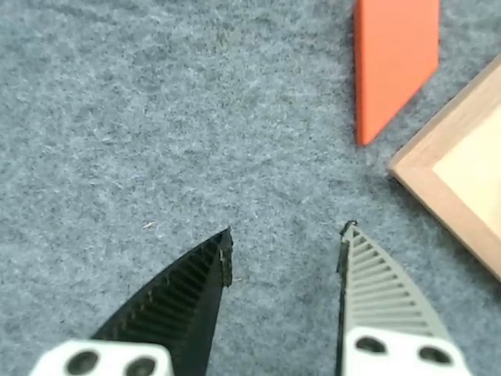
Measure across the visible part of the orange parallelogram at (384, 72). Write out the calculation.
Actual size ≈ 2.5 cm
Endpoints: (355, 72), (434, 72)
Size in the image = 434 - 355 = 79 px
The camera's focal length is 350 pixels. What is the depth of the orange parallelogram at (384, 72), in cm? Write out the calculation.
Distance from the camera = focal length × actual size / size in the image = 350 × 2.5 / 79 = 11.1 cm
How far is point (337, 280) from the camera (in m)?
0.140
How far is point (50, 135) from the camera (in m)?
0.136
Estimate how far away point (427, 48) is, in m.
0.115
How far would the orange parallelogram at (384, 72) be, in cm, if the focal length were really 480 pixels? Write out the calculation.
Distance from the camera = focal length × actual size / size in the image = 480 × 2.5 / 79 = 15.2 cm
